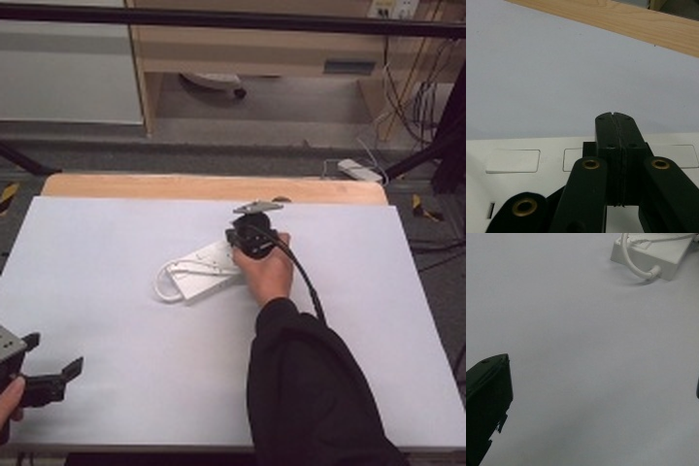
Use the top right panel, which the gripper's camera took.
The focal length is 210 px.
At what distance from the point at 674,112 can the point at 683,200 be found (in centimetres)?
11.7

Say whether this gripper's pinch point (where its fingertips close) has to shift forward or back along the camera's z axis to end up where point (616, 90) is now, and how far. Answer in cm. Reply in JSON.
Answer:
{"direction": "forward", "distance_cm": 6.6}

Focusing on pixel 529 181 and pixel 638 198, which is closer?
pixel 638 198

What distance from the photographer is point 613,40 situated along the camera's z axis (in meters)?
0.218

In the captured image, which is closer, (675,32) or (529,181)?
(529,181)

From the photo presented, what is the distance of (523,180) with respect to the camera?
115mm

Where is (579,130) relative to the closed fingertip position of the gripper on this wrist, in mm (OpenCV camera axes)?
(-17, 2, 47)

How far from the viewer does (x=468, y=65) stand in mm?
218

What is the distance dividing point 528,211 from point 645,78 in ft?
0.511

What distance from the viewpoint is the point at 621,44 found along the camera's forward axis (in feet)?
0.699

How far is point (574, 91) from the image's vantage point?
182 millimetres

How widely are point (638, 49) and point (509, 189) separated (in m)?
0.168

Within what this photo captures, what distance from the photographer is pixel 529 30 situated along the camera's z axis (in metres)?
0.243

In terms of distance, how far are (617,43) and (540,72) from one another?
8.4 centimetres

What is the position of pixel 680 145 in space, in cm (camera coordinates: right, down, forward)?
(5.6, 1.6, 11.7)

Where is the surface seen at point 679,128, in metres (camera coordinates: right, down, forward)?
(0.071, 0.009, 0.151)

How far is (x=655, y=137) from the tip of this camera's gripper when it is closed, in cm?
3.0

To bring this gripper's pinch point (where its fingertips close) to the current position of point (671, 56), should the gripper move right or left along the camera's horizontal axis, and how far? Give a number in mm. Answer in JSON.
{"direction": "right", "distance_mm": 70}

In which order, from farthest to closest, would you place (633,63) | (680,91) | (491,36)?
(491,36) → (633,63) → (680,91)

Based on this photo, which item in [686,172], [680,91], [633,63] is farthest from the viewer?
[633,63]

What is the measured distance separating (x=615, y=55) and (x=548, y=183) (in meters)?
0.141

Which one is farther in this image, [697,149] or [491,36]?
[491,36]

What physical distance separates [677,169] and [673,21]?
258 millimetres

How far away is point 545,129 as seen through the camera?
0.163 m

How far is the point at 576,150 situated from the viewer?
12.2 cm

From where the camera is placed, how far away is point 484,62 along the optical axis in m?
0.217

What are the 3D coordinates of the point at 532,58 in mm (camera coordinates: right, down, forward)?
(-50, -58, 213)
